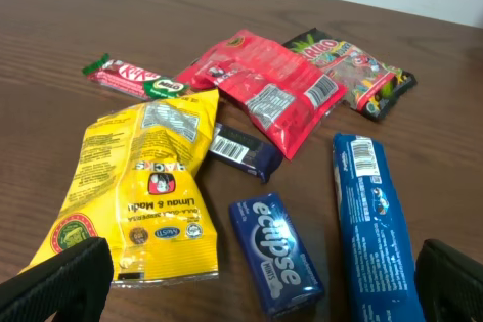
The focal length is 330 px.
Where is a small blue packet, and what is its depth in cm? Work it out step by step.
Position in the image: (287, 280)
Opposite edges: (248, 262), (301, 243)
Apparent span = √((301 - 248)² + (262 - 243)²) = 56 px
Actual span ≈ 3.7 cm
Distance = focal length × actual span / apparent span = 330 × 3.7 / 56 = 21.8 cm
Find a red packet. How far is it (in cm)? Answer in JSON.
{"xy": [284, 92], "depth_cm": 31.2}
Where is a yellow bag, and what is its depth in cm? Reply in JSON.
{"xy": [132, 203], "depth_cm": 20.2}
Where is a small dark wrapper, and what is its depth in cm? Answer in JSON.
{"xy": [236, 148], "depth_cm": 28.0}
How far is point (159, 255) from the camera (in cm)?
19.3
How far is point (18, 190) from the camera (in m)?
0.245
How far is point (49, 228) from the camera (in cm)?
22.8
